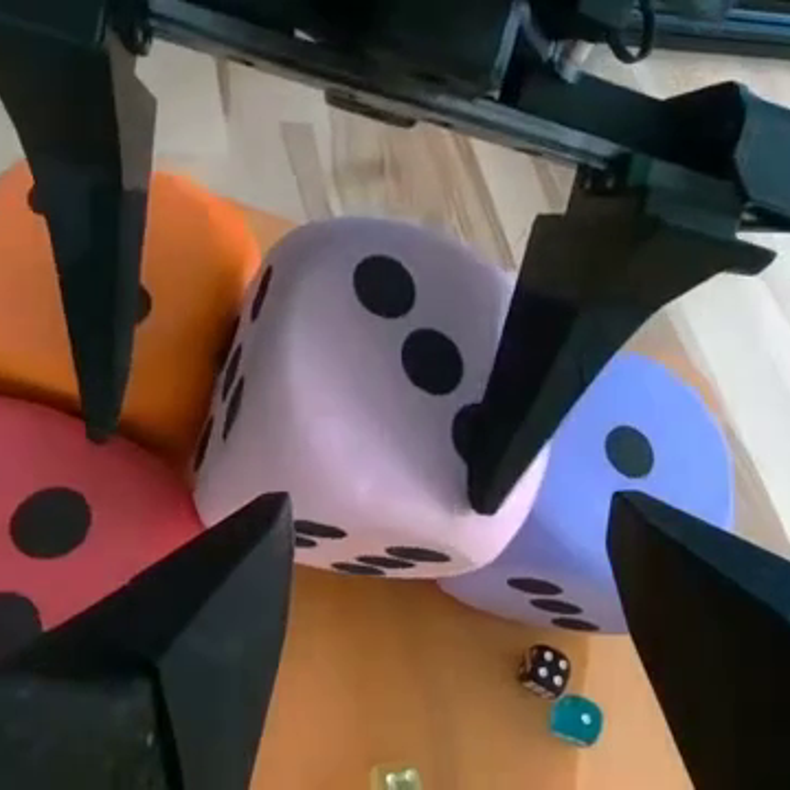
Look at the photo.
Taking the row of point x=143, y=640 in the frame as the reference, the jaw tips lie above it.
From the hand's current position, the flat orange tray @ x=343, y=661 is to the left.
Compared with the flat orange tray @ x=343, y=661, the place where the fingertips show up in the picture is higher.
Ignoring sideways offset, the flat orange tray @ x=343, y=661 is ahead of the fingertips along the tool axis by 10.1 cm.
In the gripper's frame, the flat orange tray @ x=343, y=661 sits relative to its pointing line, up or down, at 11.8 cm down.
